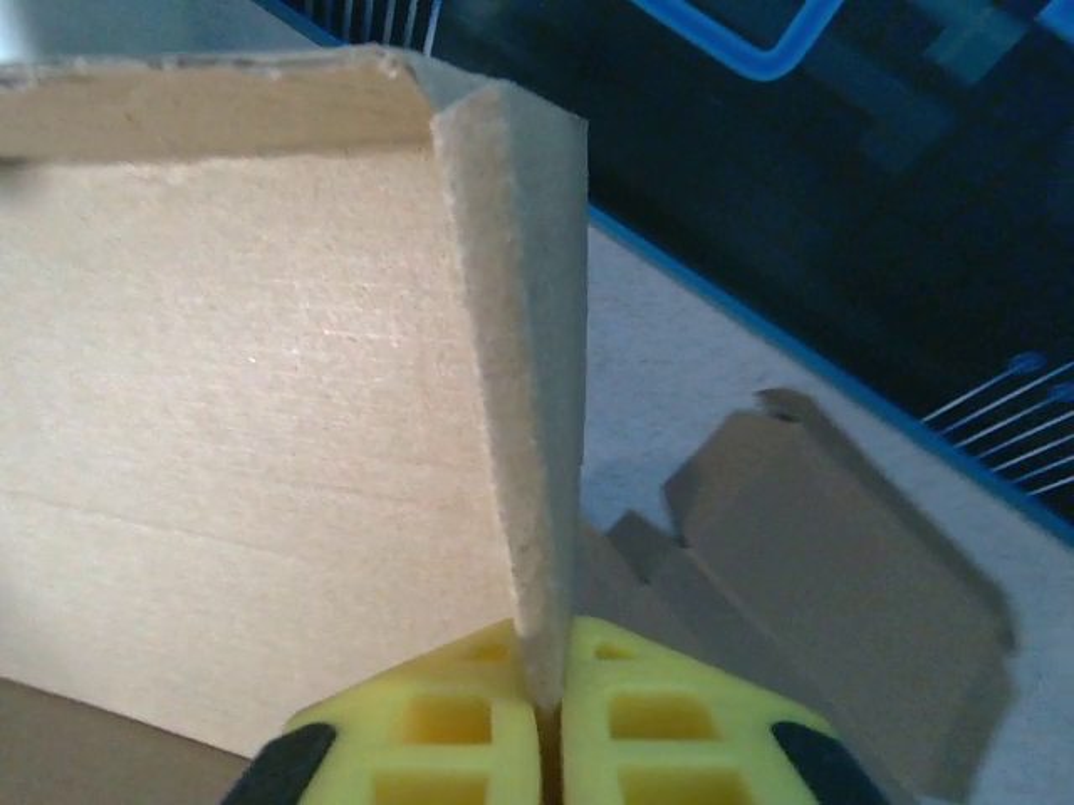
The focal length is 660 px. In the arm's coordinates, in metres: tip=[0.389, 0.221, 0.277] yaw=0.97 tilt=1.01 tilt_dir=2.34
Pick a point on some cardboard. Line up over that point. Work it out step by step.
Cardboard: pixel (802, 537)
Where the gripper would land: (378, 744)
Offset right in the picture ≈ 0.266 m
Offset up in the picture ≈ 0.129 m
Picture right, in the arm's axes = (cos(yaw), sin(yaw)) = (cos(0.97), sin(0.97)) = (0.565, 0.825)
Picture up, in the arm's axes = (-sin(yaw), cos(yaw)) = (-0.825, 0.565)
Move = offset right × picture right + offset up × picture up = 0.266 × (0.565, 0.825) + 0.129 × (-0.825, 0.565) = (0.044, 0.292) m
Target = tip + move = (0.389, 0.221) + (0.044, 0.292) = (0.433, 0.513) m
Distance to move = √(0.044² + 0.292²) = 0.295 m
Already lined up (within 0.02 m)? 0.295 ≥ 0.02, so no
